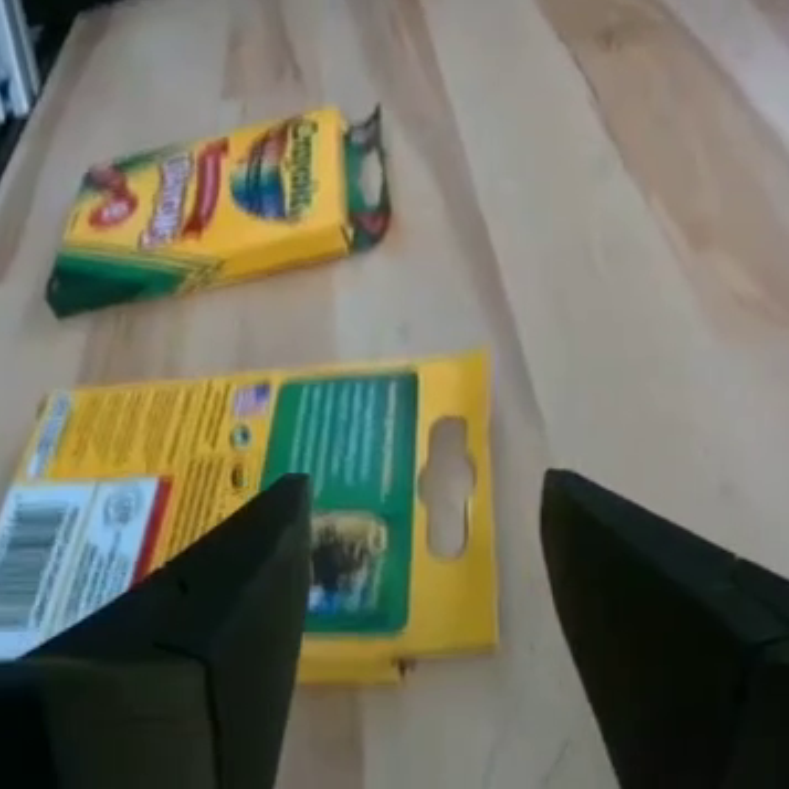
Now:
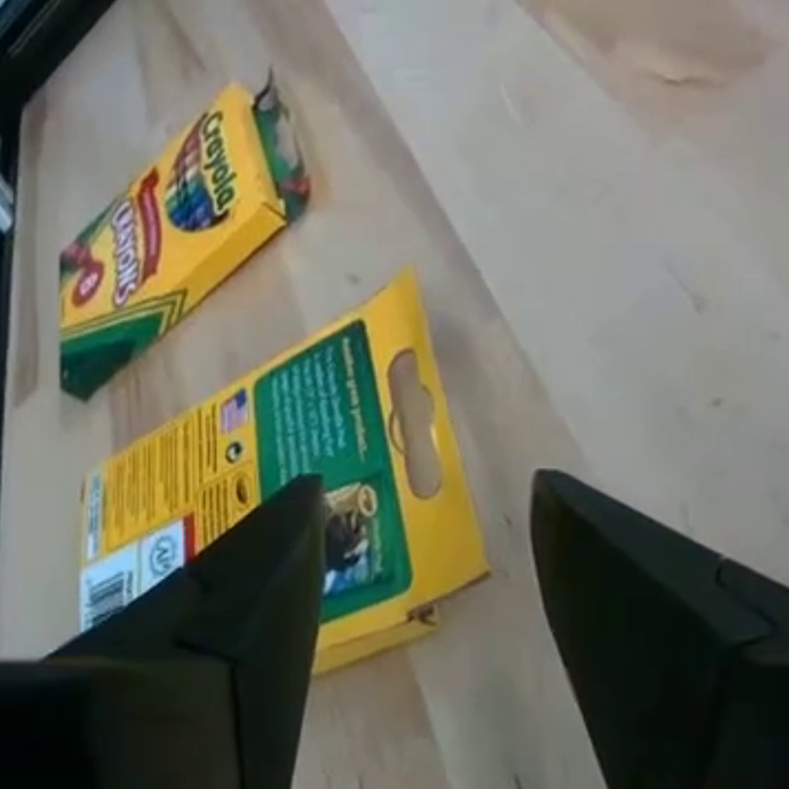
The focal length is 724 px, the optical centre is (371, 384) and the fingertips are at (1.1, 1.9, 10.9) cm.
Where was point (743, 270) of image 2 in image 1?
[764, 480]
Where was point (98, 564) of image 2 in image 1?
[38, 486]
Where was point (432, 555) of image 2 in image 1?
[434, 613]
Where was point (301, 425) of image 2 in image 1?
[324, 441]
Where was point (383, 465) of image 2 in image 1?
[403, 510]
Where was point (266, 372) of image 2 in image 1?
[297, 377]
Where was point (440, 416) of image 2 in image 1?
[482, 492]
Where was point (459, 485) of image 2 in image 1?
[485, 562]
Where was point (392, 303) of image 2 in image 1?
[453, 373]
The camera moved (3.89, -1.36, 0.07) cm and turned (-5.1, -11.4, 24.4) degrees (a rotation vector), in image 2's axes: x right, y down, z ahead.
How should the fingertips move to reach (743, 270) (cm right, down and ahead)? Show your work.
In image 1: (764, 480)
Lens distortion: small
Corrected for the turn = (764, 480) rotated by (5.1, 11.4, -24.4) degrees = (965, 197)
Parallax in x = 965 − 743 = 222 px
Pixels from centre = 965 − 371 = 594 px
Depth = (focal length × move right − pixels from centre × move ahead) / parallax = (724 × 3.89 − 594 × 0.07) / 222 = (2816.36 − 41.58) / 222 = 2774.78 / 222 = 12.5 cm
Right of the camera = (x − centre x) × depth / focal length = (743 − 371) × 12.5 / 724 = 6.4 cm
Down from the camera = (y − centre y) × depth / focal length = (270 − 384) × 12.5 / 724 = -2.0 cm
Offset = (right, down, depth) − fingertips = (6.4, -2.0, 12.5) − (1.1, 1.9, 10.9) = (5.3, -3.9, 1.6) cm
Is that point where the fingertips would close? no
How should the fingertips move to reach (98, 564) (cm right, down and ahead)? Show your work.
In image 1: (38, 486)
Lens distortion: small
Corrected for the turn = (38, 486) rotated by (5.1, 11.4, -24.4) degrees = (251, 508)
Parallax in x = 251 − 98 = 153 px
Pixels from centre = 251 − 371 = -120 px
Depth = (focal length × move right − pixels from centre × move ahead) / parallax = (724 × 3.89 − (-120) × 0.07) / 153 = (2816.36 − (-8.4)) / 153 = 2824.76 / 153 = 18.5 cm
Right of the camera = (x − centre x) × depth / focal length = (98 − 371) × 18.5 / 724 = -7.0 cm
Down from the camera = (y − centre y) × depth / focal length = (564 − 384) × 18.5 / 724 = 4.6 cm
Offset = (right, down, depth) − fingertips = (-7.0, 4.6, 18.5) − (1.1, 1.9, 10.9) = (-8.1, 2.7, 7.6) cm
Is that point where the fingertips would close? no
